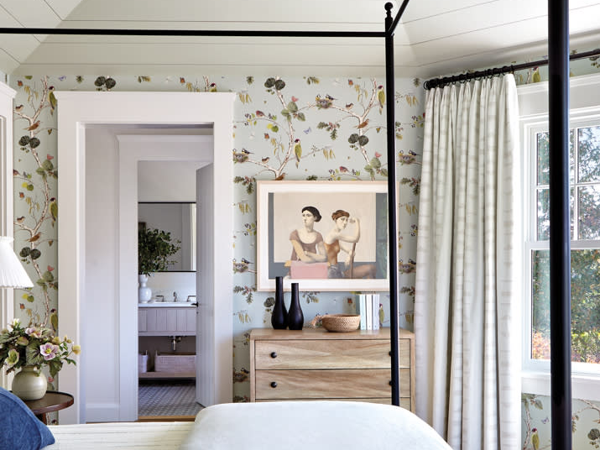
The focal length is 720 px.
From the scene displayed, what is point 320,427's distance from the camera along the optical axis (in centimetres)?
187

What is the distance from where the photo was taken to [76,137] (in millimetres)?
4341

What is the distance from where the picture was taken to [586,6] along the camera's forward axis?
3.49 meters

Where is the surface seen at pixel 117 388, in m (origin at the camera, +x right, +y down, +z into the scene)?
(-1.32, 1.19, 5.18)

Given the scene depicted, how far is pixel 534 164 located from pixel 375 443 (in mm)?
2755

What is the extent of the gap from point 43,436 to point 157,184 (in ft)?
18.2

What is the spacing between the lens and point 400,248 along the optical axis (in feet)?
14.0

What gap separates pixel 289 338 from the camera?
12.7ft

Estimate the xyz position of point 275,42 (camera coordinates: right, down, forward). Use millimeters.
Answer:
(-132, -1015, 4110)

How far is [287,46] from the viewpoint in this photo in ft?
13.6

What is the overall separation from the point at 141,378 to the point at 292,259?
11.0 feet

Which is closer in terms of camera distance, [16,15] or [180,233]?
[16,15]

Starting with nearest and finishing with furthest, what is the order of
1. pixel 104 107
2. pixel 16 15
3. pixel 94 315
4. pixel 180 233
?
pixel 16 15 → pixel 104 107 → pixel 94 315 → pixel 180 233

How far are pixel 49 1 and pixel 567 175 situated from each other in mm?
3161

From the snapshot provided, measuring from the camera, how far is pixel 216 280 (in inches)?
170

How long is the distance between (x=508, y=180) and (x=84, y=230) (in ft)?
8.45

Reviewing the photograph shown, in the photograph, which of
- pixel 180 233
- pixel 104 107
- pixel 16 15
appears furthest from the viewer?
pixel 180 233

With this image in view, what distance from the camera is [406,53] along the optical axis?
4152mm

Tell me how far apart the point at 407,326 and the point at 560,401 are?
316cm

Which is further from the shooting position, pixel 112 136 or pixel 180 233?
pixel 180 233

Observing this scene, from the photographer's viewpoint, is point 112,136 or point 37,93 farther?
point 112,136

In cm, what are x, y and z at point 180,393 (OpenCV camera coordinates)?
(-112, 158, 669)

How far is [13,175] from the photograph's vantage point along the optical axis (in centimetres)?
432
